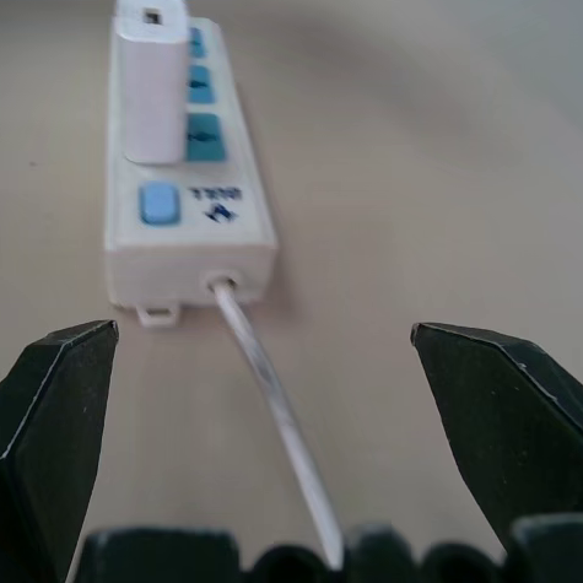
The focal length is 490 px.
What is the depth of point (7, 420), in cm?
6.2
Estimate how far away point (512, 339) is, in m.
0.076
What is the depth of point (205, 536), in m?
0.050
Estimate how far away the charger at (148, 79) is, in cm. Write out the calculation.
Real span: about 2.2 cm
Opposite edges: (120, 79), (187, 79)
Apparent span = 187 - 120 = 67 px
Distance from the camera = focal length * real span / apparent span = 490 * 2.2 / 67 = 16.1 cm
